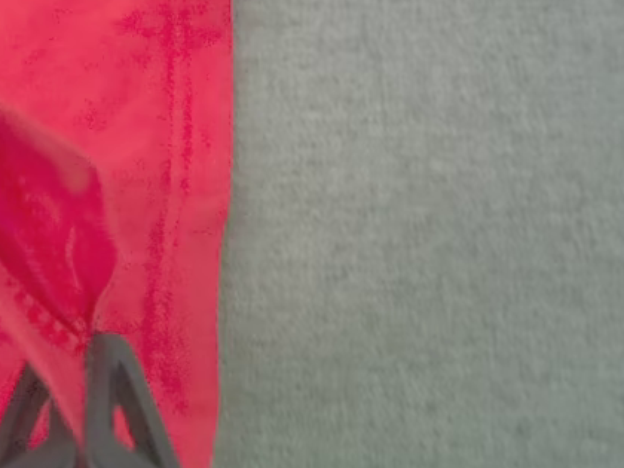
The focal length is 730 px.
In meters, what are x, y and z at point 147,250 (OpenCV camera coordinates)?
(-0.040, 0.004, 0.182)

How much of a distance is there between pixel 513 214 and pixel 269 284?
0.061m

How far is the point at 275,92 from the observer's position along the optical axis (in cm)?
21.3

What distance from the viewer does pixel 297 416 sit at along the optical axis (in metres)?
0.179

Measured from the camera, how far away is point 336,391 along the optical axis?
18.2 centimetres

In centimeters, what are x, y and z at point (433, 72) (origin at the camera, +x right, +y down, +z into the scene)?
(3.1, -4.4, 21.9)

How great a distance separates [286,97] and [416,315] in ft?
0.225

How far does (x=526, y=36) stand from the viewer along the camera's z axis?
0.225 metres

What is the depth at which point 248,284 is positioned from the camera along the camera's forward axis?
0.190 m

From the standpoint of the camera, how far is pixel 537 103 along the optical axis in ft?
0.710

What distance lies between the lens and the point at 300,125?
20.9 centimetres

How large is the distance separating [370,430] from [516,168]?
0.251 ft

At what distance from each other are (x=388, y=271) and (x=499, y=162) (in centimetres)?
4.1

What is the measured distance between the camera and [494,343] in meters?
0.189

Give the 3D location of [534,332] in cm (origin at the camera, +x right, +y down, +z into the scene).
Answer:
(4.8, 2.2, 19.1)

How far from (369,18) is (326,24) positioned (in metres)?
0.012

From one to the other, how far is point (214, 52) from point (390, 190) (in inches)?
2.42

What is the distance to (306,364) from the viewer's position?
7.21 inches
